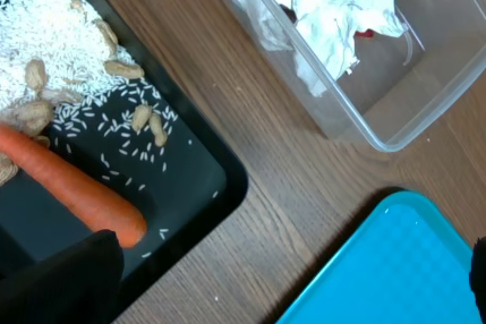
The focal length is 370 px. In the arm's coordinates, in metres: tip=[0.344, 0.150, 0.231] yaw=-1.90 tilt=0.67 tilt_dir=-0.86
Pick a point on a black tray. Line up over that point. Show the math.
Black tray: at (0, 233)
Where the gripper would land: (192, 188)
Error right in the picture ≈ -0.134 m
Error up in the picture ≈ -0.030 m
Picture right, in the arm's axes = (cos(yaw), sin(yaw)) = (cos(-1.90), sin(-1.90)) = (-0.323, -0.946)
Picture up, in the arm's axes = (-sin(yaw), cos(yaw)) = (0.946, -0.323)
Move = error right * picture right + error up * picture up = -0.134 * (-0.323, -0.946) + (-0.030) * (0.946, -0.323) = (0.015, 0.136) m
New position = tip + move = (0.344, 0.150) + (0.015, 0.136) = (0.359, 0.286) m
Distance to move = sqrt(0.015^2 + 0.136^2) = 0.137 m
Lined up before moving (within 0.02 m)? 0.137 >= 0.02, so no
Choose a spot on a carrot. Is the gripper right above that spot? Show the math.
Carrot: at (99, 206)
Where the gripper would land: (192, 188)
Error right in the picture ≈ -0.069 m
Error up in the picture ≈ -0.010 m
Picture right, in the arm's axes = (cos(yaw), sin(yaw)) = (cos(-1.90), sin(-1.90)) = (-0.323, -0.946)
Picture up, in the arm's axes = (-sin(yaw), cos(yaw)) = (0.946, -0.323)
Move = error right * picture right + error up * picture up = -0.069 * (-0.323, -0.946) + (-0.010) * (0.946, -0.323) = (0.013, 0.069) m
New position = tip + move = (0.344, 0.150) + (0.013, 0.069) = (0.357, 0.219) m
Distance to move = sqrt(0.013^2 + 0.069^2) = 0.070 m
Lined up (within 0.02 m)? 0.070 >= 0.02, so no
